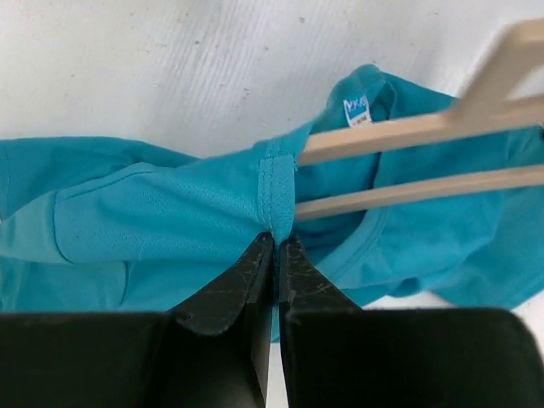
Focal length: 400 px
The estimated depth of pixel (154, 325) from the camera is 3.8 cm.
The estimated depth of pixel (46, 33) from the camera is 30.3 cm.
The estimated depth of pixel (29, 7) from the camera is 29.9 cm.
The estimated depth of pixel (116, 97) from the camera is 31.1 cm.
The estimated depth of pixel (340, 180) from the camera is 29.1 cm.
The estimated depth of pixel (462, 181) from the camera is 23.3 cm.
